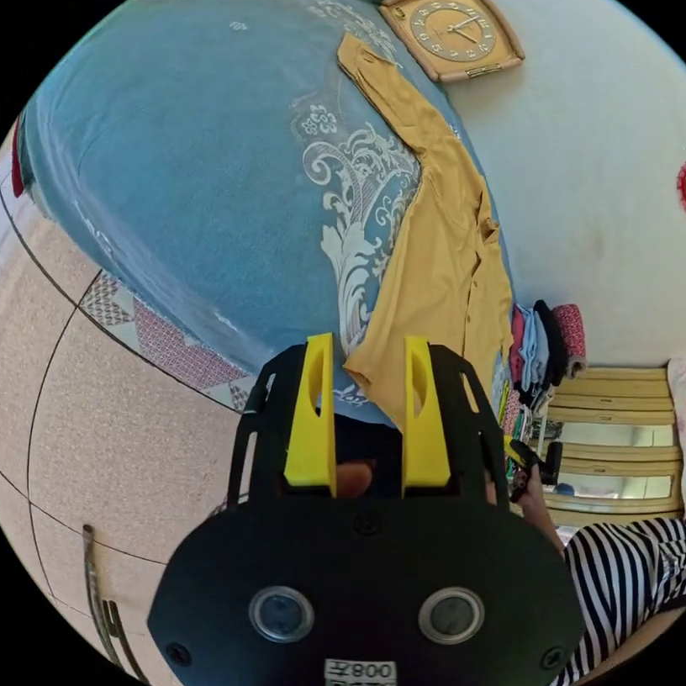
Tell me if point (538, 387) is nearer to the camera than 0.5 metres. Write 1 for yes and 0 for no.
0

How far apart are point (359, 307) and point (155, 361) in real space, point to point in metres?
About 0.633 metres

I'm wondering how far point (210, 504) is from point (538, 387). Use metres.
About 1.700 metres

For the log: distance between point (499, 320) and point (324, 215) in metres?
About 0.810 metres

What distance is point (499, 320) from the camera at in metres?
About 0.752 metres

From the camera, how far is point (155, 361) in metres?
About 0.546 metres

